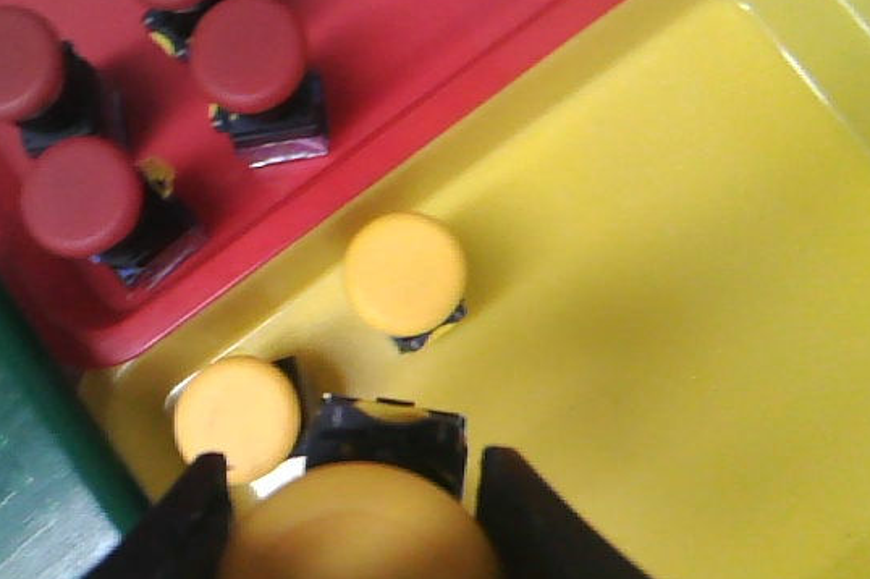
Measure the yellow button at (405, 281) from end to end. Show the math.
Real size ≈ 3.8 cm
Edge pixels: (405, 212), (405, 335)
Size in pixels = 335 - 212 = 123 px
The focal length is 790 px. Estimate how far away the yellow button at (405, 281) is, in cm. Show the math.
Distance = focal length * real size / size in pixels = 790 * 3.8 / 123 = 24.4 cm
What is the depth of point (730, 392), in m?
0.302
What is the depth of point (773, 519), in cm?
29.5
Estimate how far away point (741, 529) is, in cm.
29.6
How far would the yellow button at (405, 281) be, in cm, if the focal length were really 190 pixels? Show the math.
Distance = focal length * real size / size in pixels = 190 * 3.8 / 123 = 5.9 cm
